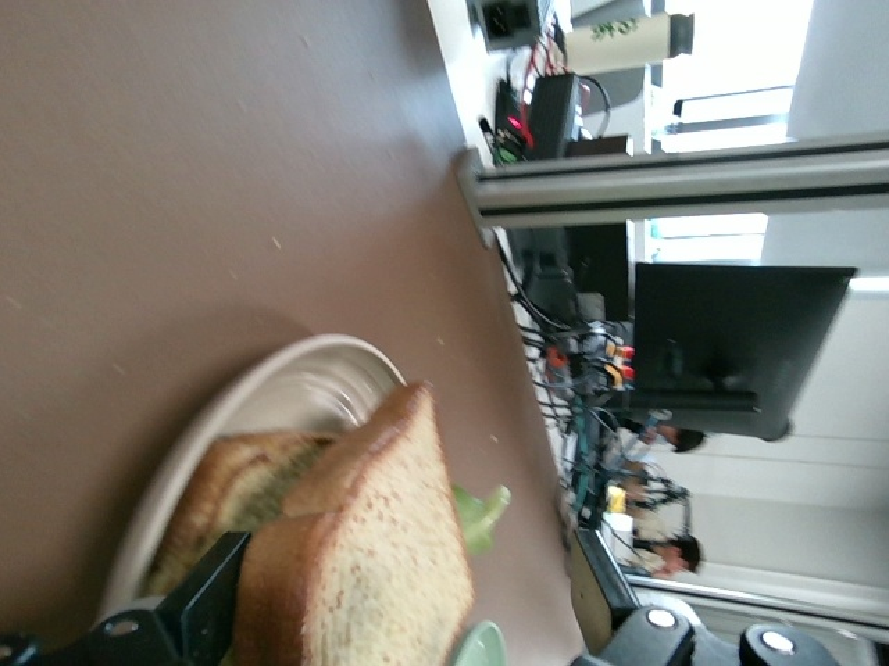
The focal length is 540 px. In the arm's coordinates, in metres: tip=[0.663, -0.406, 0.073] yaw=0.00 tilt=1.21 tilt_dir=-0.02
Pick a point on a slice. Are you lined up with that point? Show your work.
Slice: pixel (359, 579)
Going straight down, the gripper lands at: (368, 533)
Error right in the image ≈ -0.011 m
Error up in the image ≈ -0.009 m
Image right, in the arm's axes = (cos(yaw), sin(yaw)) = (cos(0.00), sin(0.00)) = (1.000, 0.000)
Image up, in the arm's axes = (-sin(yaw), cos(yaw)) = (0.000, 1.000)
Move = error right × image right + error up × image up = -0.011 × (1.000, 0.000) + (-0.009) × (0.000, 1.000) = (-0.011, -0.009) m
New position = tip + move = (0.663, -0.406) + (-0.011, -0.009) = (0.652, -0.415) m
Length of the move = √((-0.011)² + (-0.009)²) = 0.014 m
Lined up (within 0.02 m)? 0.014 < 0.02, so yes
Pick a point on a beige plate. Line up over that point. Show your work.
Beige plate: pixel (325, 382)
Going straight down, the gripper lands at: (368, 533)
Error right in the image ≈ 0.059 m (measured in the arm's xy plane; from this camera angle, the point appears left of the landing spot)
Error up in the image ≈ 0.035 m
Image right, in the arm's axes = (cos(yaw), sin(yaw)) = (cos(0.00), sin(0.00)) = (1.000, 0.000)
Image up, in the arm's axes = (-sin(yaw), cos(yaw)) = (0.000, 1.000)
Move = error right × image right + error up × image up = 0.059 × (1.000, 0.000) + 0.035 × (0.000, 1.000) = (0.059, 0.035) m
New position = tip + move = (0.663, -0.406) + (0.059, 0.035) = (0.722, -0.371) m
Length of the move = √(0.059² + 0.035²) = 0.069 m
Lined up already (within 0.02 m)? 0.069 ≥ 0.02, so no
